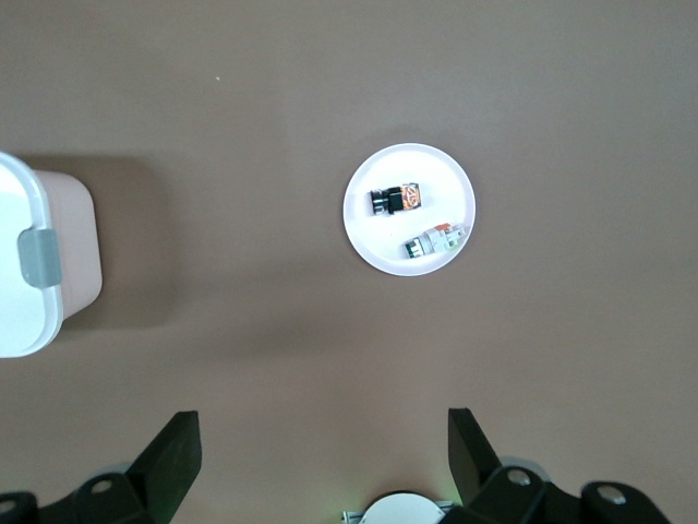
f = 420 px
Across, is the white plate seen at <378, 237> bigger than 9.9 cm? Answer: Yes
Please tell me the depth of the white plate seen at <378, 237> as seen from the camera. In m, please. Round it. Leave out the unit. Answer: 0.61
